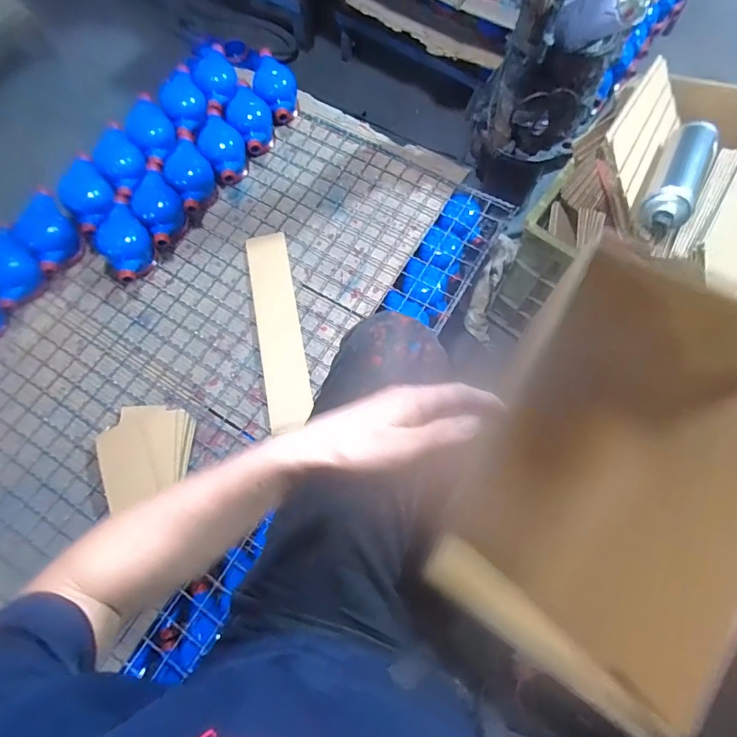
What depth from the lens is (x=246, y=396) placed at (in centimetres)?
74.3

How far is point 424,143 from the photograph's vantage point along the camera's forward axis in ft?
3.85

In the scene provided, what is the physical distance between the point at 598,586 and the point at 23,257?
1.08m

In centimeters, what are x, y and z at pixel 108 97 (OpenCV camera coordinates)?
(-71.4, -74.4, 125.4)

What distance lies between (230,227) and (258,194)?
8.3 cm

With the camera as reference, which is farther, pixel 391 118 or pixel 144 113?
pixel 391 118

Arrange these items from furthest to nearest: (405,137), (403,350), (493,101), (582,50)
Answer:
1. (405,137)
2. (493,101)
3. (582,50)
4. (403,350)

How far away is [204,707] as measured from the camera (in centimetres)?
23.8

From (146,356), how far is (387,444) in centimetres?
58.7

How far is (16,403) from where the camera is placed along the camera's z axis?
75.1 centimetres

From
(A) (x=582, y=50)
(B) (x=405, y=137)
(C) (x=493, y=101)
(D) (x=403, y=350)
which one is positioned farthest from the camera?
(B) (x=405, y=137)

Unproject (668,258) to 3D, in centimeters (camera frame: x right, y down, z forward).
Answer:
(40.2, -14.8, 61.1)

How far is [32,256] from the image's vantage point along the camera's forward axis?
77.3cm

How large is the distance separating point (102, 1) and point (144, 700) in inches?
62.81

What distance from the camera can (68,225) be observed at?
797 millimetres

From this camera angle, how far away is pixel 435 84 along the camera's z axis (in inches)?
47.90

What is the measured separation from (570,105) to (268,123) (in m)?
0.54

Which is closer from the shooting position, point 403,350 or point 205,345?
point 403,350

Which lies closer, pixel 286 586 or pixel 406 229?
pixel 286 586

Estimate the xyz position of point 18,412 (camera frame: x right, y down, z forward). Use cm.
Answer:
(-57.2, 7.3, 74.6)

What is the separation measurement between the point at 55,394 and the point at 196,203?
396 mm

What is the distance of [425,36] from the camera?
99.0 centimetres

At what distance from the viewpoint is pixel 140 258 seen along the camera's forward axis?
0.79 meters
